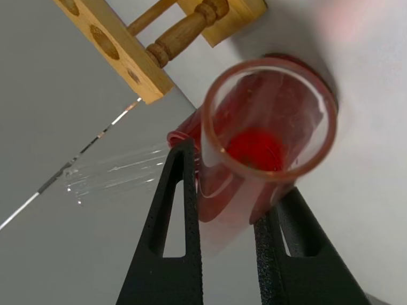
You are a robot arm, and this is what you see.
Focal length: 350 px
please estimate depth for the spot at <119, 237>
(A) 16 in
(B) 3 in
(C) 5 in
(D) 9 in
A
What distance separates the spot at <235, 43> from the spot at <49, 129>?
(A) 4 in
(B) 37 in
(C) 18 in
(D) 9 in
D
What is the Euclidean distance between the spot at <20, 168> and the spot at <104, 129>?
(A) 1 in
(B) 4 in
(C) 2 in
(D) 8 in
B
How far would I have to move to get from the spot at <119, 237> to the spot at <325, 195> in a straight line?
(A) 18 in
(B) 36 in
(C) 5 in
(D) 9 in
D
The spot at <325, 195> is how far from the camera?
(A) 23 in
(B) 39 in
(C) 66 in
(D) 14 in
D
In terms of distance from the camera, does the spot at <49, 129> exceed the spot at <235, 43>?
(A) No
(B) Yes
B
